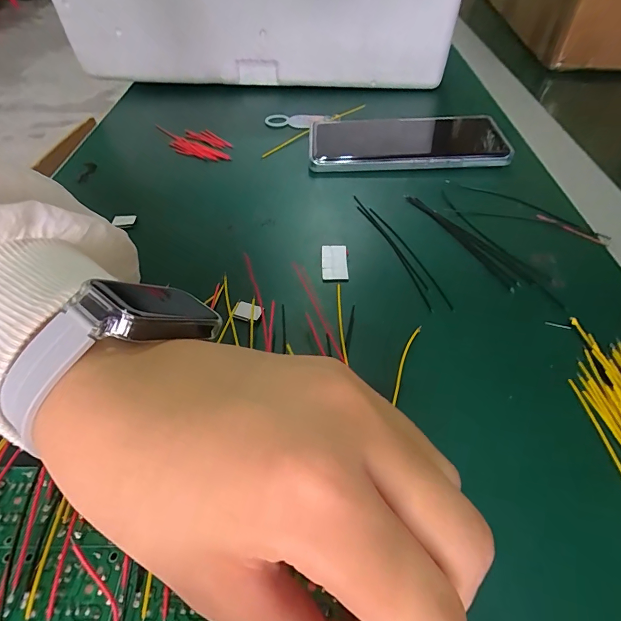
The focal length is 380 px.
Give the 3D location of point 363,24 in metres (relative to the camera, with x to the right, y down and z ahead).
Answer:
(0.050, -0.267, 0.352)

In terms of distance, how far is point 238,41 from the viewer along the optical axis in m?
0.364

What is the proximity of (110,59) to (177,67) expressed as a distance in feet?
0.225

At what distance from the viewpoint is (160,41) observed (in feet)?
1.225

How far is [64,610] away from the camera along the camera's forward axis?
115 mm

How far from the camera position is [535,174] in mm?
292

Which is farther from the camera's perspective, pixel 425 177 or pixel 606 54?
pixel 606 54

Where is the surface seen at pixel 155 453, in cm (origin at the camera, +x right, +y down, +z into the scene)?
(-3.3, 3.1, 8.1)

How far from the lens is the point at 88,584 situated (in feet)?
0.389

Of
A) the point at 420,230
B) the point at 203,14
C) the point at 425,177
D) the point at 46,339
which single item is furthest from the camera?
the point at 203,14

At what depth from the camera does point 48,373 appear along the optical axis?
10.0cm

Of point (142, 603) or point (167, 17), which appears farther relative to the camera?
point (167, 17)

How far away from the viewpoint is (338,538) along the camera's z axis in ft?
0.232

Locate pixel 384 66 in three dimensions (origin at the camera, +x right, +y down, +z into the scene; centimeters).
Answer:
(7.6, -25.1, 38.7)

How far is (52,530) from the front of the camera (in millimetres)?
128

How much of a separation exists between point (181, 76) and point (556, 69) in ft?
1.466

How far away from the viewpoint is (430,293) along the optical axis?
21.4 cm

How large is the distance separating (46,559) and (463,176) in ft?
1.076

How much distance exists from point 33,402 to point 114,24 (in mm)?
420

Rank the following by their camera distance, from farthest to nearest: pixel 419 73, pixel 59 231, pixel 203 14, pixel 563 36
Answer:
1. pixel 563 36
2. pixel 419 73
3. pixel 203 14
4. pixel 59 231

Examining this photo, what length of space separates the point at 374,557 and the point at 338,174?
0.279 meters

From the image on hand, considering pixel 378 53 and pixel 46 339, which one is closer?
pixel 46 339

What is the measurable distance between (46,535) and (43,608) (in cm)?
2.1
